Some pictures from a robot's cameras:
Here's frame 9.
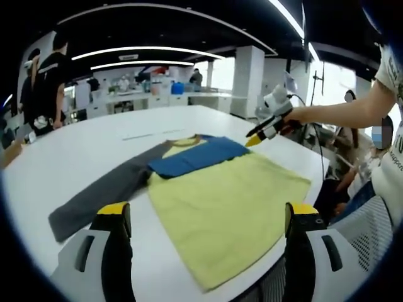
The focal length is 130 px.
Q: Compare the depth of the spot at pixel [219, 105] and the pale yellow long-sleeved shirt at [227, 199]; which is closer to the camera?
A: The pale yellow long-sleeved shirt at [227, 199] is closest.
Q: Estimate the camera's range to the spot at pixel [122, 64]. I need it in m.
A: Depth: 4.18 metres.
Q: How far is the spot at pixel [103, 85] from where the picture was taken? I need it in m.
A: Around 3.77 metres.
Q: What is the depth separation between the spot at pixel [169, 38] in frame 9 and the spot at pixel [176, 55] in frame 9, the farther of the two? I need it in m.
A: Around 1.83 metres deeper.
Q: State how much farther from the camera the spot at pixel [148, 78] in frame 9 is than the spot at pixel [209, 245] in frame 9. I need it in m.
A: Roughly 4.83 metres farther from the camera.
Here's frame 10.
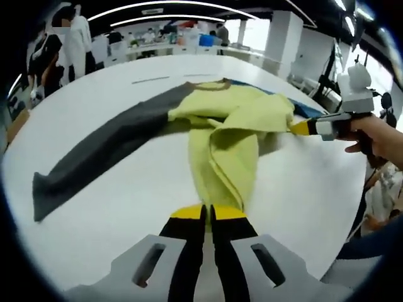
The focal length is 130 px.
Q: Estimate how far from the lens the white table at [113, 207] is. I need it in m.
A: It's roughly 0.11 metres from the lens.
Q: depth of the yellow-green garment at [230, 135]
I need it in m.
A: 0.16 metres from the camera.
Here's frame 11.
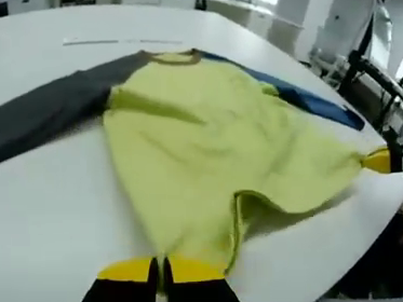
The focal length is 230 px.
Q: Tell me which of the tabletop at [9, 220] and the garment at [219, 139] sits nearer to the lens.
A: Looks like the tabletop.
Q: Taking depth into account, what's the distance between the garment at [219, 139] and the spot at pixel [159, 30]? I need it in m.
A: The distance is about 0.49 metres.
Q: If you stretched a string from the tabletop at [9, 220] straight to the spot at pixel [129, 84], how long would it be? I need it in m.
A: My estimate is 0.25 metres.
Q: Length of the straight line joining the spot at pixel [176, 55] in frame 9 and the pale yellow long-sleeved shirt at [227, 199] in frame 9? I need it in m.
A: Best guess: 6.78 metres.
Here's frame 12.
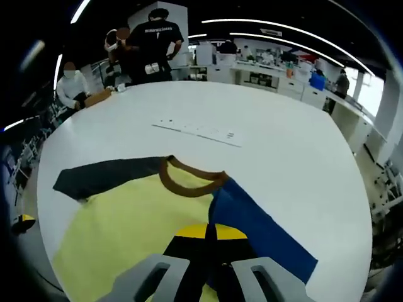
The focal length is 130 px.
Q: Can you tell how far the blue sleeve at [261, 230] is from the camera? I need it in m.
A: Its depth is about 0.17 metres.
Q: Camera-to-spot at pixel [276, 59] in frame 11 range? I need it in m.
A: About 0.66 metres from the camera.
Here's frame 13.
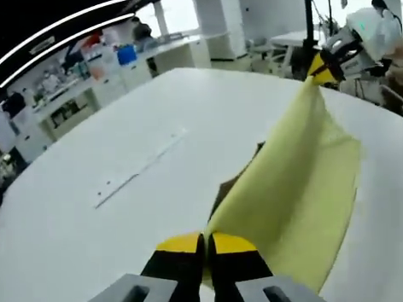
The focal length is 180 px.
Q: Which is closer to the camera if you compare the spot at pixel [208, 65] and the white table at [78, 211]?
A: The white table at [78, 211] is nearer the lens.
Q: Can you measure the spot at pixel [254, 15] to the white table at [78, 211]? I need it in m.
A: I'd say 4.76 metres.
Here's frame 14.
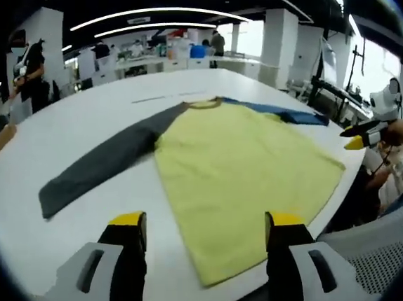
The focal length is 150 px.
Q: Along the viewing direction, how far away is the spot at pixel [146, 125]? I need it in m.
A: Depth: 0.35 metres.
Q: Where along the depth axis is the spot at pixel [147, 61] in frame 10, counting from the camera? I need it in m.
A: Roughly 0.62 metres from the viewpoint.
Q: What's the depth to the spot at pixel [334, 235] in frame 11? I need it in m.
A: 0.22 metres, roughly.
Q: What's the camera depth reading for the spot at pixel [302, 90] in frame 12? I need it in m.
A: Maybe 1.40 metres.
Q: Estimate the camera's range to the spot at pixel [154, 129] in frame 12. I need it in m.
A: I'd say 0.38 metres.
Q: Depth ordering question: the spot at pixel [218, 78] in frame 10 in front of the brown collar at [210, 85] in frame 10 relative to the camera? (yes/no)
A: No.
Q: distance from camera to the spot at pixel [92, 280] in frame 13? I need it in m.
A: 0.20 metres, roughly.
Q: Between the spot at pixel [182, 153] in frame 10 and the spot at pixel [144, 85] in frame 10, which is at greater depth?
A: I think the spot at pixel [144, 85] in frame 10.
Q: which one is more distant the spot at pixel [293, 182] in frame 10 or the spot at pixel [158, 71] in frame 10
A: I think the spot at pixel [158, 71] in frame 10.
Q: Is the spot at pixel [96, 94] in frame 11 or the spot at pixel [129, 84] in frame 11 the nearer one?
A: The spot at pixel [96, 94] in frame 11 sits closer.
